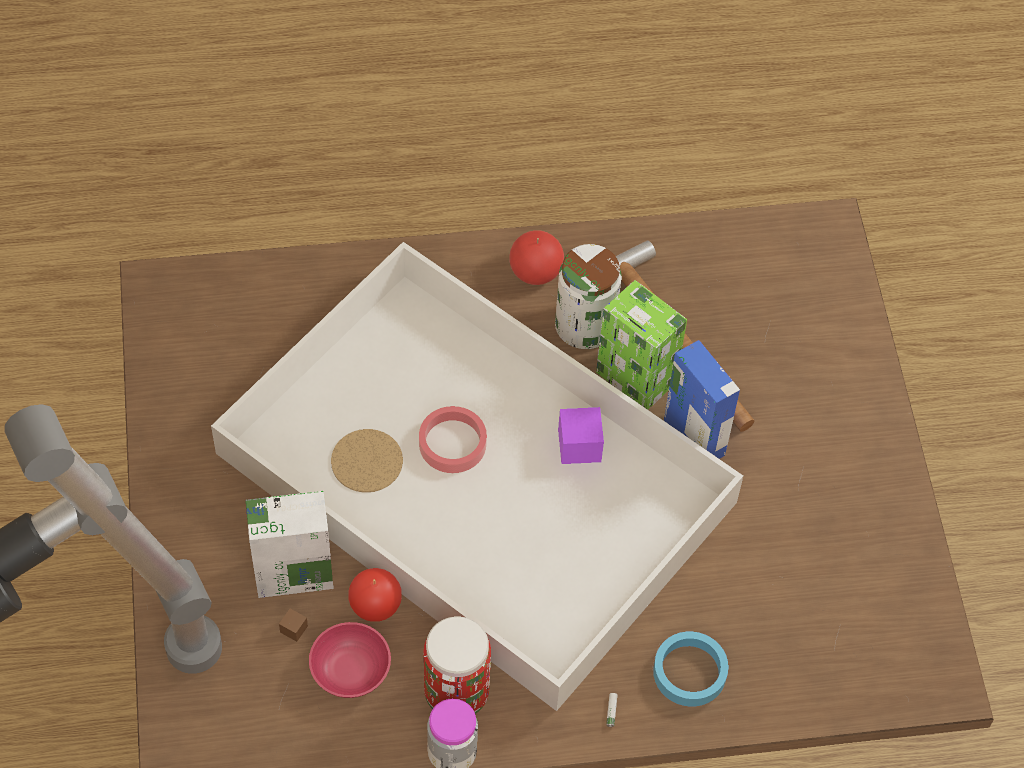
From where the picture was taken, the jar at (x=457, y=663) is about 2.7 m away.
Looking through the camera, the block at (x=580, y=435) is about 2.9 m away.
The spot at pixel (x=481, y=592) is at a depth of 2.9 m.
